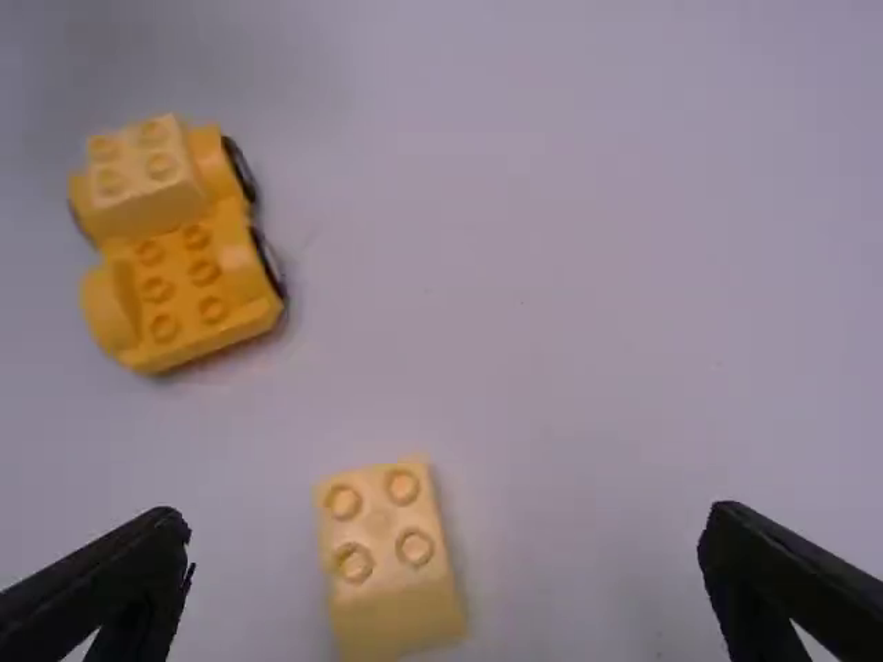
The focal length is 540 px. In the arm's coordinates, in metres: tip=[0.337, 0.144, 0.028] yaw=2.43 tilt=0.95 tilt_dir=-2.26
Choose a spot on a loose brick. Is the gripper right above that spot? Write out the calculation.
Loose brick: at (393, 563)
Going straight down, the gripper lands at: (455, 565)
Offset right in the picture ~ -0.016 m
Offset up in the picture ~ 0.001 m
Picture right, in the arm's axes = (cos(yaw), sin(yaw)) = (cos(2.43), sin(2.43)) = (-0.757, 0.653)
Picture up, in the arm's axes = (-sin(yaw), cos(yaw)) = (-0.653, -0.757)
Move = offset right * picture right + offset up * picture up = -0.016 * (-0.757, 0.653) + 0.001 * (-0.653, -0.757) = (0.011, -0.011) m
New position = tip + move = (0.337, 0.144) + (0.011, -0.011) = (0.348, 0.133) m
Length of the move = sqrt(0.011**2 + (-0.011)**2) = 0.016 m
Lined up (within 0.02 m)? 0.016 < 0.02, so yes
